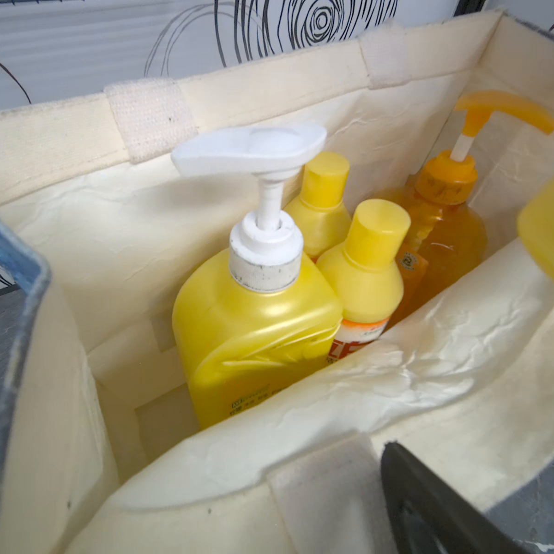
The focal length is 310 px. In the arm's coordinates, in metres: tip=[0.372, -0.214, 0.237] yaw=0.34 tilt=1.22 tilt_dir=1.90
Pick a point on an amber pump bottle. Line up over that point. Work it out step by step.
Amber pump bottle: at (436, 230)
Going straight down, the gripper lands at: (238, 460)
Offset right in the picture ≈ 0.155 m
Offset up in the picture ≈ 0.163 m
Picture right, in the arm's axes = (cos(yaw), sin(yaw)) = (cos(0.34), sin(0.34)) = (0.943, 0.333)
Picture up, in the arm's axes = (-sin(yaw), cos(yaw)) = (-0.333, 0.943)
Move = offset right * picture right + offset up * picture up = 0.155 * (0.943, 0.333) + 0.163 * (-0.333, 0.943) = (0.092, 0.205) m
Target = tip + move = (0.372, -0.214) + (0.092, 0.205) = (0.464, -0.009) m
Length of the move = sqrt(0.092^2 + 0.205^2) = 0.225 m
Already lined up (within 0.02 m)? 0.225 >= 0.02, so no
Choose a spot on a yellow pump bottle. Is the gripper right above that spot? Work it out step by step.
Yellow pump bottle: at (254, 326)
Going straight down, the gripper lands at: (238, 460)
Offset right in the picture ≈ 0.009 m
Offset up in the picture ≈ 0.058 m
Picture right, in the arm's axes = (cos(yaw), sin(yaw)) = (cos(0.34), sin(0.34)) = (0.943, 0.333)
Picture up, in the arm's axes = (-sin(yaw), cos(yaw)) = (-0.333, 0.943)
Move = offset right * picture right + offset up * picture up = 0.009 * (0.943, 0.333) + 0.058 * (-0.333, 0.943) = (-0.011, 0.058) m
Target = tip + move = (0.372, -0.214) + (-0.011, 0.058) = (0.361, -0.156) m
Length of the move = sqrt((-0.011)^2 + 0.058^2) = 0.059 m
Lined up (within 0.02 m)? 0.059 >= 0.02, so no
